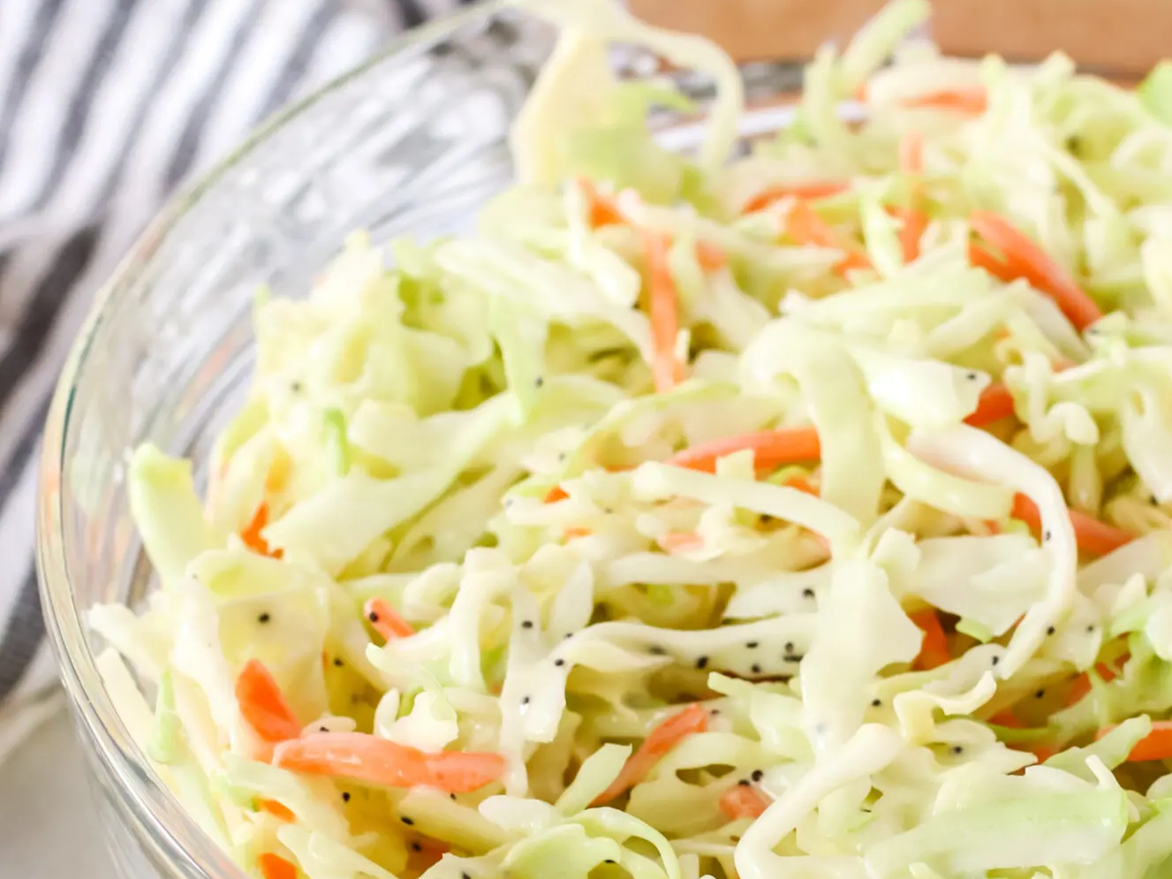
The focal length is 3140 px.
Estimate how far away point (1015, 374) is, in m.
0.462
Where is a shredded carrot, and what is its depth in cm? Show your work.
Position in the image: (389, 762)
Edge pixels: (275, 753), (501, 774)
Apparent span = √((501 - 275)² + (774 - 753)²) = 227 px
Physical span ≈ 3.0 cm
Depth = focal length · physical span / apparent span = 3140 · 3.0 / 227 = 41.5 cm
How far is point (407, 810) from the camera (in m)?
0.418
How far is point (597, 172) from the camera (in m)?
0.510
